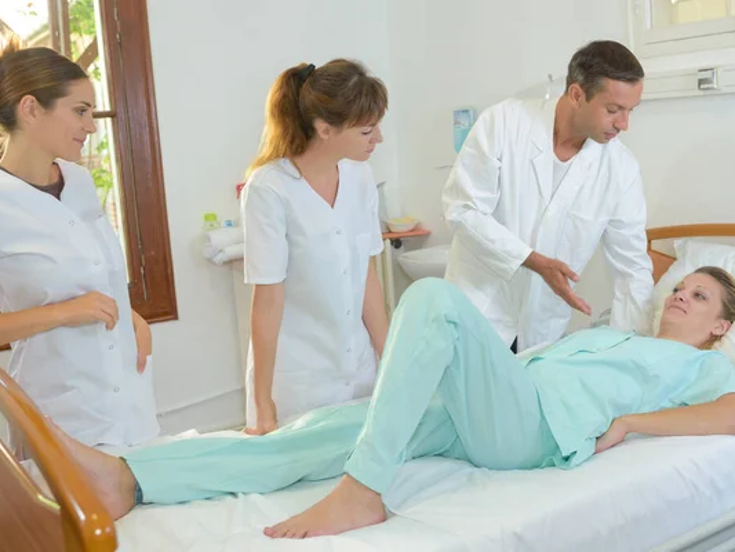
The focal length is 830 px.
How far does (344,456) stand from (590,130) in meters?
1.06

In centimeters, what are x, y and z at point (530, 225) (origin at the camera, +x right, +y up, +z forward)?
(45, 14, 228)

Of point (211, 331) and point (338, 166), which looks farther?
point (211, 331)

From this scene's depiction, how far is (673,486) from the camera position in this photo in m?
1.57

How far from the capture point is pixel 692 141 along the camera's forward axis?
254cm

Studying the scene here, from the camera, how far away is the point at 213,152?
339 centimetres

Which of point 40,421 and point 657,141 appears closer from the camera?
point 40,421

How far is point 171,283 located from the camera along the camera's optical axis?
333 centimetres

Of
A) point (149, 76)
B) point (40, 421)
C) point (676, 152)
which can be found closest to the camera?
point (40, 421)

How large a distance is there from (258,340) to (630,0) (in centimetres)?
168

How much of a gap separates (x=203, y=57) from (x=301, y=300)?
5.68ft

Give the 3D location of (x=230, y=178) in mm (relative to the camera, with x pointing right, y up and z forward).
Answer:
(-567, 403, 3449)

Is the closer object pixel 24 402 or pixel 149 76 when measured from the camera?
pixel 24 402

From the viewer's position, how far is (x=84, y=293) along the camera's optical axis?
167 cm

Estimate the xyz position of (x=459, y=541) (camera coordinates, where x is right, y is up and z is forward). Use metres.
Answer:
(0.15, -0.42, 1.31)

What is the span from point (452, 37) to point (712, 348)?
184cm

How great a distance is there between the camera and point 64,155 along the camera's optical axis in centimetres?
167

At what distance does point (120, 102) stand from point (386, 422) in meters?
2.16

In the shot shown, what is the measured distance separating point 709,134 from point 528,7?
91cm

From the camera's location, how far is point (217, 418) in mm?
3537

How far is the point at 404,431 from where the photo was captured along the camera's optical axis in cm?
145

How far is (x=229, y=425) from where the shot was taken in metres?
3.58

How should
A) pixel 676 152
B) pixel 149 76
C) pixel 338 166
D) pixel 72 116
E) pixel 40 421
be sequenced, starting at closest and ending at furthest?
pixel 40 421
pixel 72 116
pixel 338 166
pixel 676 152
pixel 149 76
